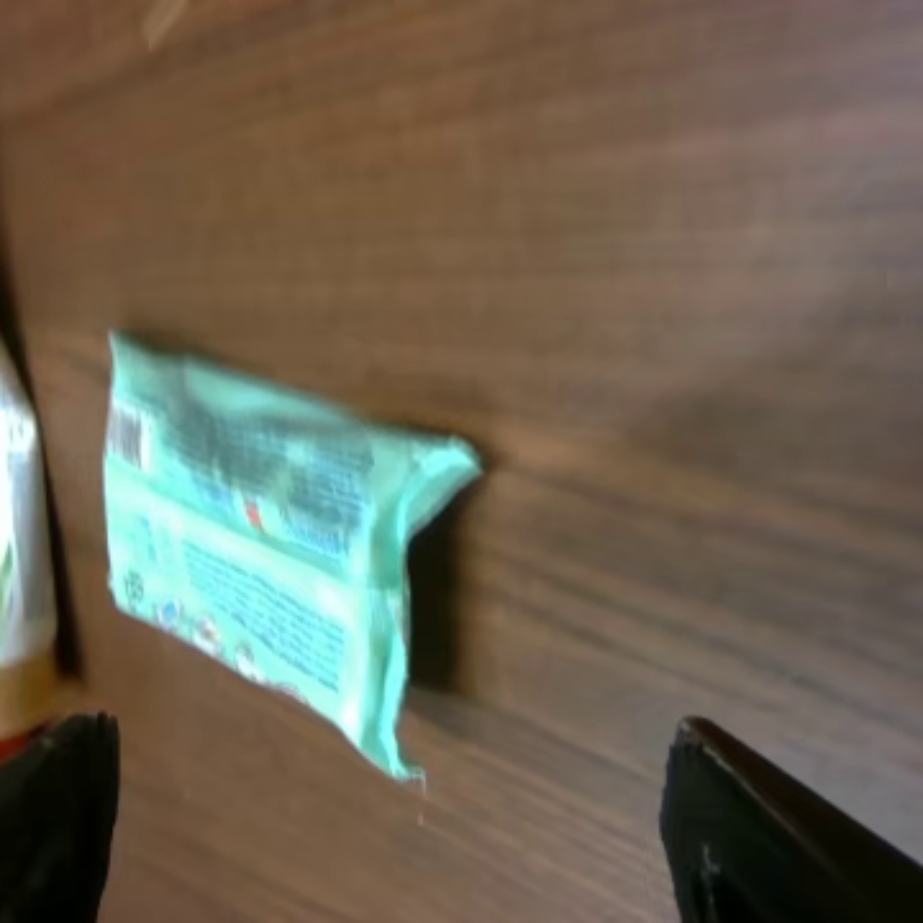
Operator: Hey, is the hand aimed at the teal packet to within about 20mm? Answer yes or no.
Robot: no
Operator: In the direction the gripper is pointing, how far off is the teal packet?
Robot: 98mm from the fingertips.
